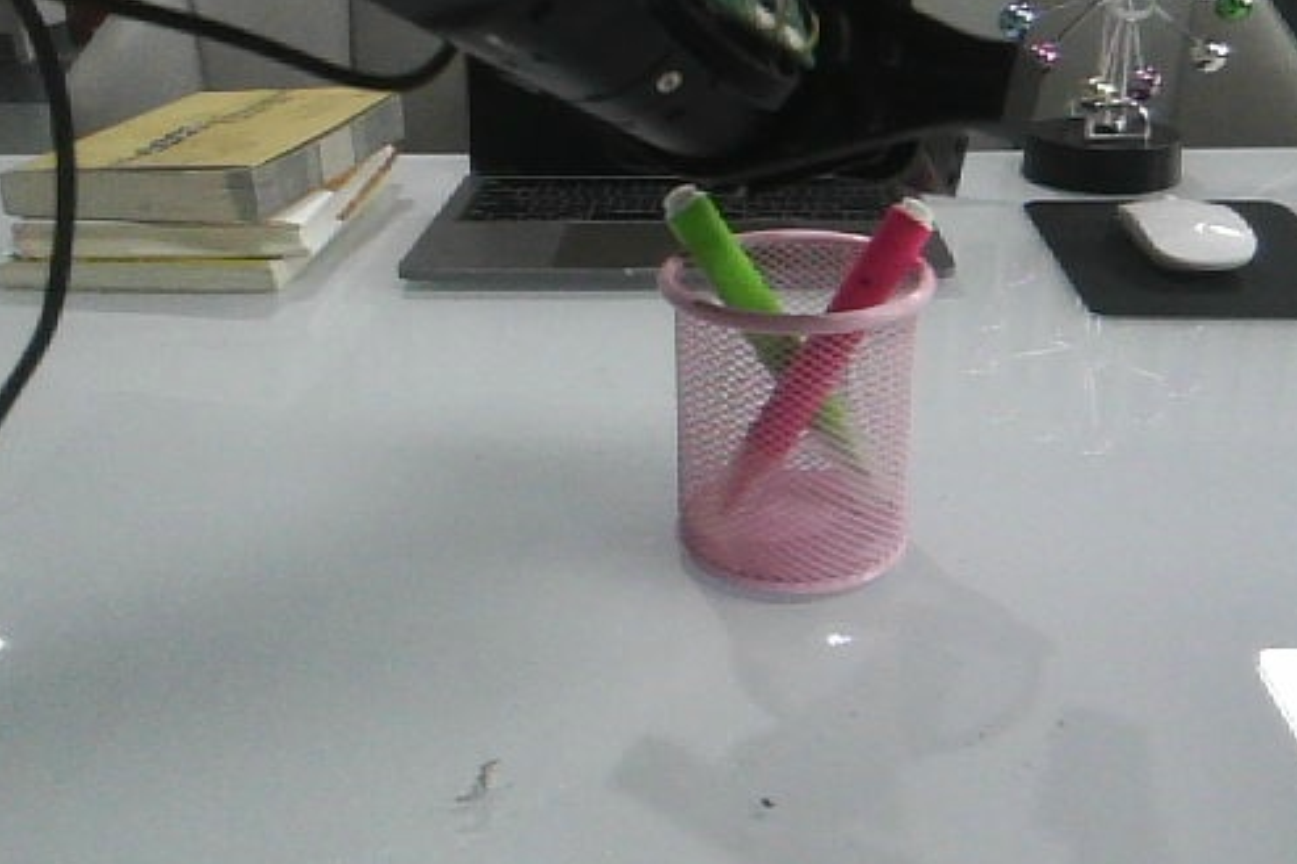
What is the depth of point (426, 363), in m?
0.614
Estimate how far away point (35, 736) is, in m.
0.365
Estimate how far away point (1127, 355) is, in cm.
61.6
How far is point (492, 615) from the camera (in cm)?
42.0
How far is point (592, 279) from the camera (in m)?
0.696
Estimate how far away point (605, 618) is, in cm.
42.0
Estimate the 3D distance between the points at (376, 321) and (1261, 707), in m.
0.466
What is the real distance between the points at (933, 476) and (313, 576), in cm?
23.3
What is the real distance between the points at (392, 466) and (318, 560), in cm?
7.3
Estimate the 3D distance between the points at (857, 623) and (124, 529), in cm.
27.0
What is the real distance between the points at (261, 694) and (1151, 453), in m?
0.346
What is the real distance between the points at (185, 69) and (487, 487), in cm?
85.3
